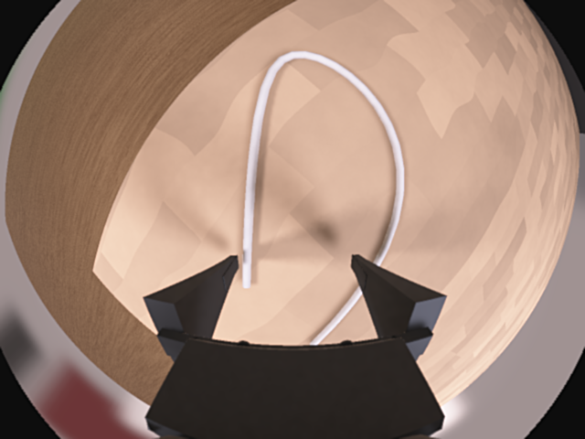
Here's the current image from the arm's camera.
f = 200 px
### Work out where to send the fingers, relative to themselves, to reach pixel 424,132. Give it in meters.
right: 0.119 meters, up: 0.110 meters, forward: 0.021 meters

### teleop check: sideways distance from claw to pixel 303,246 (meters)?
right: 0.007 meters

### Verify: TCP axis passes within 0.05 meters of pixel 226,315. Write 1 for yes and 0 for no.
0

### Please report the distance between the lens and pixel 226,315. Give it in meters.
0.173 meters

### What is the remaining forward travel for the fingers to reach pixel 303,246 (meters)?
0.015 meters

